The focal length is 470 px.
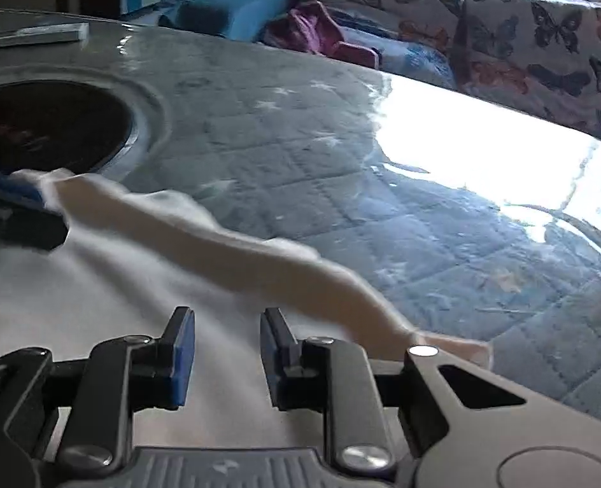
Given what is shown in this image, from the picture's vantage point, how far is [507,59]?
1.54 meters

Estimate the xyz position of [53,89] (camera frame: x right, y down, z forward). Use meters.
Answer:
(-0.247, -0.156, 0.414)

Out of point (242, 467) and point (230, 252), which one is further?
point (230, 252)

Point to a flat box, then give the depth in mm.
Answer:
[28,37], 503 mm

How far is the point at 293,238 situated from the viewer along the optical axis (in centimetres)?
28.6

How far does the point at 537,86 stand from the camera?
1.53 m

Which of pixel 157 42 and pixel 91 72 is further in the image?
pixel 157 42

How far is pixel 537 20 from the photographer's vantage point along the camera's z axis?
1457 millimetres

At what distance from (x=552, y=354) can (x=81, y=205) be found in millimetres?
280

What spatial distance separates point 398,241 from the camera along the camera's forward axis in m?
0.30

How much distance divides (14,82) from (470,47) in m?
1.60

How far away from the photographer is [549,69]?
4.940 ft

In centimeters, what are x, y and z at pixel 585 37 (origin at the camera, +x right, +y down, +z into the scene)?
(111.0, -72.8, 142.8)

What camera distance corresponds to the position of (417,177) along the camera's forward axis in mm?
366

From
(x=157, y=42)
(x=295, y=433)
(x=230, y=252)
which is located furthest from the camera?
(x=157, y=42)

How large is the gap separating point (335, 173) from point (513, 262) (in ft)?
0.48

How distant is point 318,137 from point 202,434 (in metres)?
0.30

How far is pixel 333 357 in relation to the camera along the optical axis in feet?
0.30
